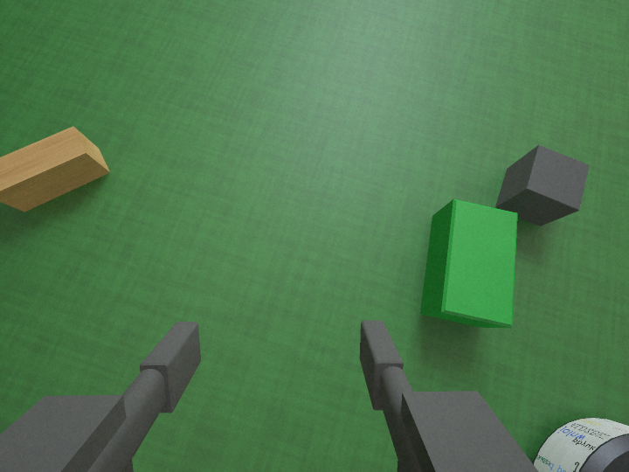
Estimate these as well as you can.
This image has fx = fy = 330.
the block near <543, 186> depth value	0.186 m
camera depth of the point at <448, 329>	0.193 m
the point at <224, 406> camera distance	0.176 m
